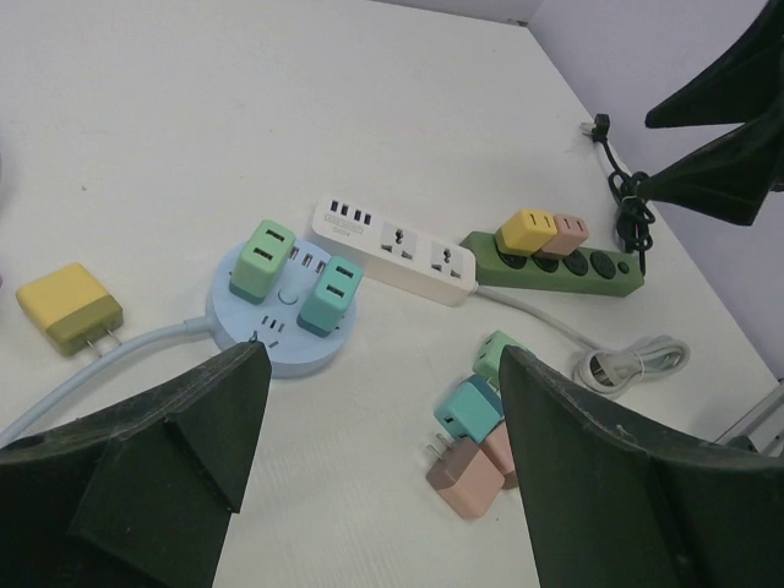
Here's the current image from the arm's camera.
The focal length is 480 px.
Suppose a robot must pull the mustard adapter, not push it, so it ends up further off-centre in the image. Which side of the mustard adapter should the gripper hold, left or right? Left.
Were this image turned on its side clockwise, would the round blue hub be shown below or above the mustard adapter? Below.
